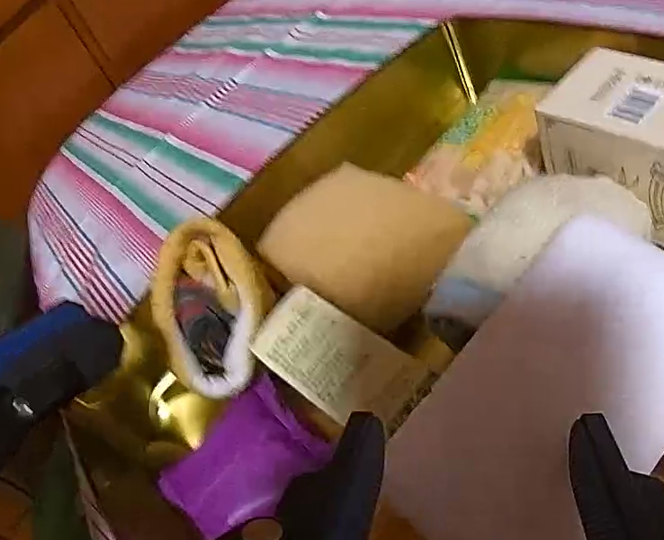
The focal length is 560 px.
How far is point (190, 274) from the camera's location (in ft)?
0.623

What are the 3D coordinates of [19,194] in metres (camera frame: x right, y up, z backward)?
(-0.451, 0.104, -0.691)

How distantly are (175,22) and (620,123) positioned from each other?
736mm

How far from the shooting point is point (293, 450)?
0.588ft

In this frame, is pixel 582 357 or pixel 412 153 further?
pixel 412 153

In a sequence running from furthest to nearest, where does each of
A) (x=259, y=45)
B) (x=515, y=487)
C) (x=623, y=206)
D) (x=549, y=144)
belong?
(x=259, y=45)
(x=549, y=144)
(x=623, y=206)
(x=515, y=487)

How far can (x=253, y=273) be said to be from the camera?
0.194 m

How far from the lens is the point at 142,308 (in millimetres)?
228

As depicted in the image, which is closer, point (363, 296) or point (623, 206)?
point (623, 206)

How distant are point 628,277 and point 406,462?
0.237 feet

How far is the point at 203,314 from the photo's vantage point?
0.192 metres

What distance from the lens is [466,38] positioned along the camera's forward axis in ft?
0.893

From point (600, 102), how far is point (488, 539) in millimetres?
149

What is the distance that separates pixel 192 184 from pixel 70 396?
24.9 cm

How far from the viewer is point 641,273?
0.123m

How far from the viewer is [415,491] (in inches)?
4.87

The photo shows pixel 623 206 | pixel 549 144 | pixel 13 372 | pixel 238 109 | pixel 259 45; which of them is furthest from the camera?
pixel 259 45

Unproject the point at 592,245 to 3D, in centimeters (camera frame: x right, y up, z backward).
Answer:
(6.7, 0.7, -13.3)

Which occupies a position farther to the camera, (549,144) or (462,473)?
(549,144)

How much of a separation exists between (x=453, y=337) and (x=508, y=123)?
11.7 centimetres

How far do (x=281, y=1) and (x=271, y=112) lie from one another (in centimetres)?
25.1

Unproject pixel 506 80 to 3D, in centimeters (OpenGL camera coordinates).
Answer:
(8.8, 10.0, -26.8)

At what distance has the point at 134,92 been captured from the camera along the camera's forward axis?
59.1 centimetres
